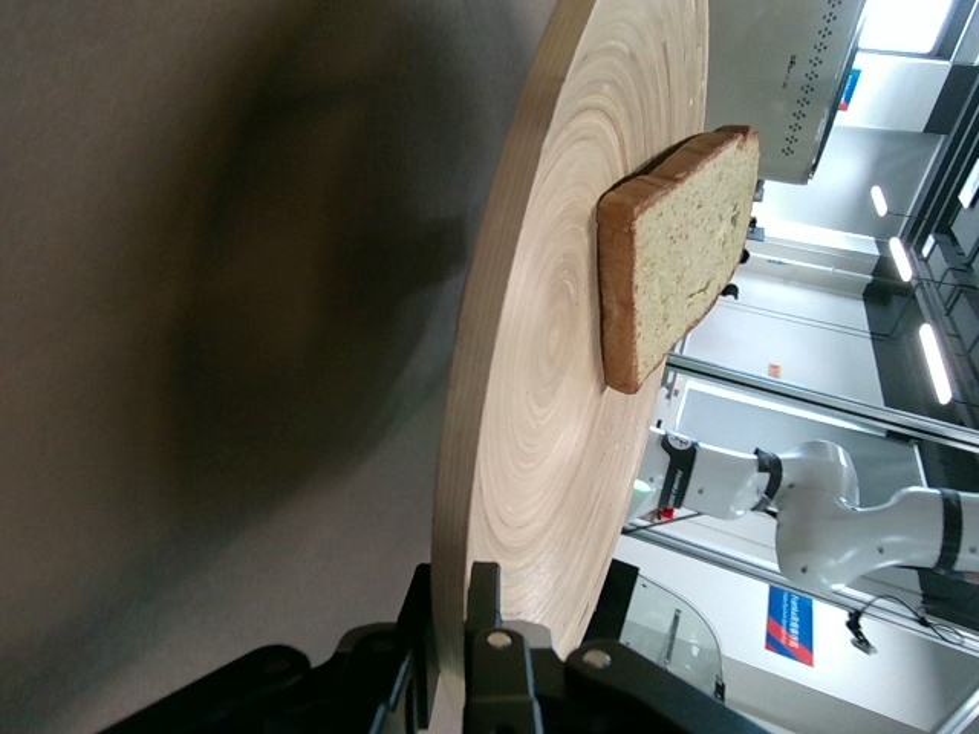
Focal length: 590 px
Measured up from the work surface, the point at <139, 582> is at zero inches.
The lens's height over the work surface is four inches.
